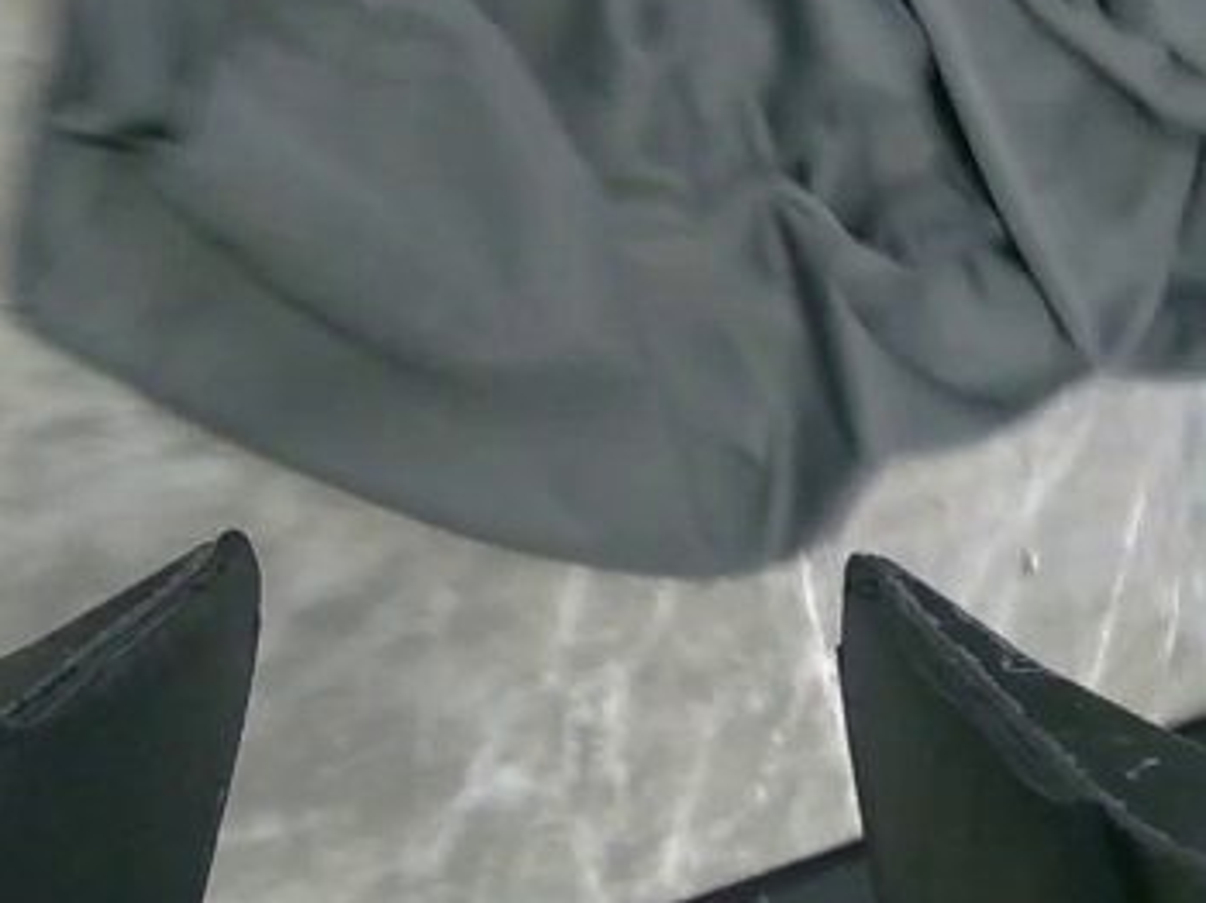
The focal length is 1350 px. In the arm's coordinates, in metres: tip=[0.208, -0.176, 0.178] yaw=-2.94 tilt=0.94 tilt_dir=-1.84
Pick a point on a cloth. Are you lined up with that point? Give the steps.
Cloth: pixel (559, 167)
Spot straight below the gripper: (159, 445)
Error right in the image ≈ 0.090 m
Error up in the image ≈ 0.064 m
Image right, in the arm's axes = (cos(yaw), sin(yaw)) = (cos(-2.94), sin(-2.94)) = (-0.980, -0.200)
Image up, in the arm's axes = (-sin(yaw), cos(yaw)) = (0.200, -0.980)
Move = error right · image right + error up · image up = 0.090 · (-0.980, -0.200) + 0.064 · (0.200, -0.980) = (-0.075, -0.081) m
Target = tip + move = (0.208, -0.176) + (-0.075, -0.081) = (0.133, -0.257) m
Distance to move = √((-0.075)² + (-0.081)²) = 0.110 m
Lined up (within 0.02 m)? 0.110 ≥ 0.02, so no
